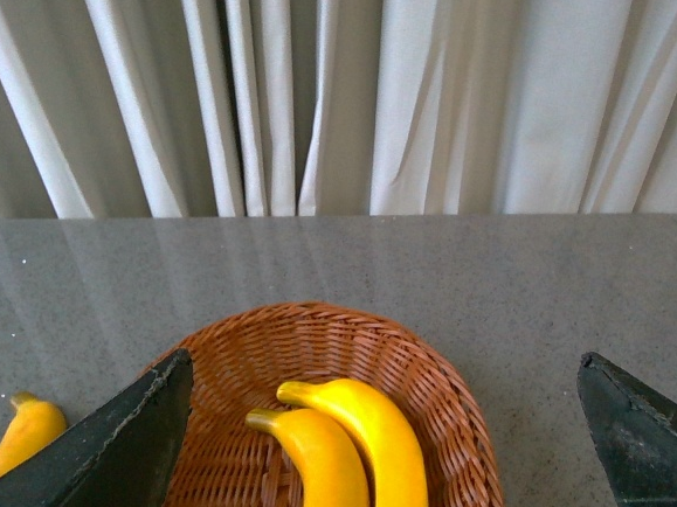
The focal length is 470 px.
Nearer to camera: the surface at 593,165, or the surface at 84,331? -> surface at 84,331
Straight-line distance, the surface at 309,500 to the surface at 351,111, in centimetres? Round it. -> 46
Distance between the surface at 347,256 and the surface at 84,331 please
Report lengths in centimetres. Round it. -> 30
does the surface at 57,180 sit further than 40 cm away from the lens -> yes
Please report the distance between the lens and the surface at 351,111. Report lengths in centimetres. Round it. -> 59
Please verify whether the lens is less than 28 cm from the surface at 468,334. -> no
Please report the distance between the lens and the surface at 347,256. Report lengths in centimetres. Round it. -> 57
